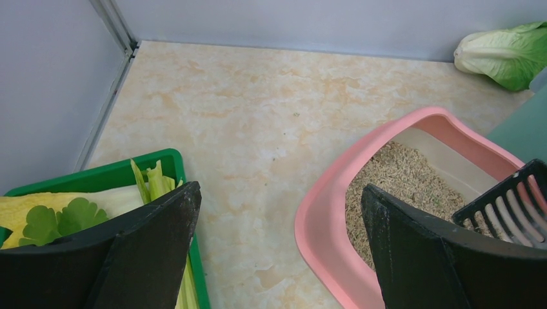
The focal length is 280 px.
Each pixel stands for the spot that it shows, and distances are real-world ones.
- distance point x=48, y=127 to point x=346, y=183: 48.0 centimeters
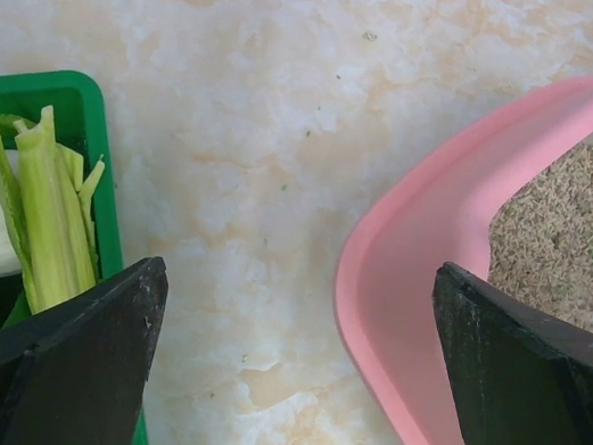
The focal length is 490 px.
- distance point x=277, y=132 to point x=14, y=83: 17.7 centimeters
